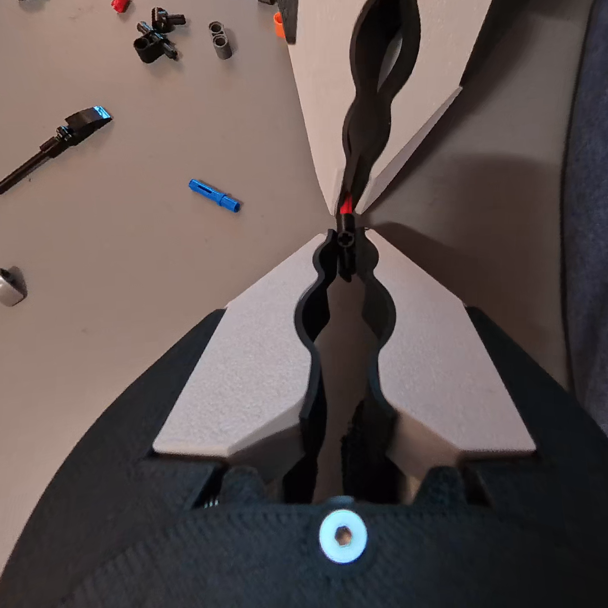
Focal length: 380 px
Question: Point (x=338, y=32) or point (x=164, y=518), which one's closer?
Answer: Point (x=164, y=518)

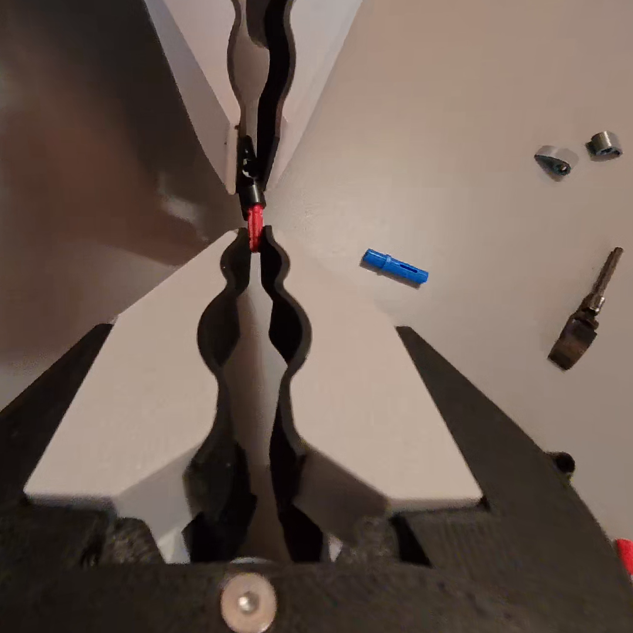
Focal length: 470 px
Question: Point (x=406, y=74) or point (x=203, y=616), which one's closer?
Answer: Point (x=203, y=616)

